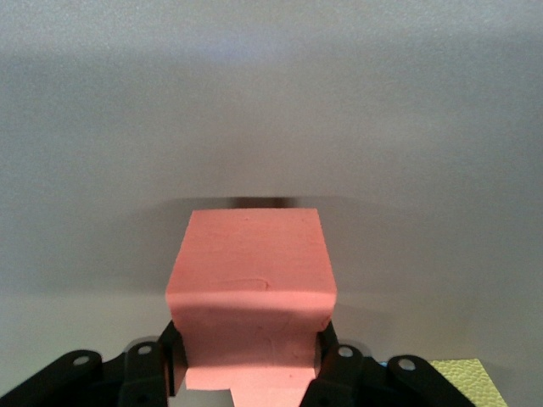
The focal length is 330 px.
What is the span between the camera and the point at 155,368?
0.103 metres

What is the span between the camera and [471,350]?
0.810 ft

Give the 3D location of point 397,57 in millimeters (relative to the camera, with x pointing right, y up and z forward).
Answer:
(57, 69, 151)

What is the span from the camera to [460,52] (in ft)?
0.492

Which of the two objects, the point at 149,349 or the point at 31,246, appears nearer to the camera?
the point at 149,349

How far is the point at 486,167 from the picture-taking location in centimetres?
17.7

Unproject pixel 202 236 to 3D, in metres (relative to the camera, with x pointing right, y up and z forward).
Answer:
(-0.032, -0.013, 0.147)

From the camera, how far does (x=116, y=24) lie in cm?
14.6

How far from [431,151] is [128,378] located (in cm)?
16.8

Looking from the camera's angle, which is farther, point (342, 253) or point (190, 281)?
point (342, 253)

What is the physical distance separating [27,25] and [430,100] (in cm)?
19.0

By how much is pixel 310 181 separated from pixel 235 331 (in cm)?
8.9

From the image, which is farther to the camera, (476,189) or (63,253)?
(63,253)

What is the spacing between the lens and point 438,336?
0.788 ft

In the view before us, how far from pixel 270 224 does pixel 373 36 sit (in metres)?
0.098

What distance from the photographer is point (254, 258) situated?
136 millimetres

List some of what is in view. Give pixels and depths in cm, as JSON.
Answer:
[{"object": "salmon-red block", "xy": [250, 262], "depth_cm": 13.4}]

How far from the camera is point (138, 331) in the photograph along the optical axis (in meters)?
0.241
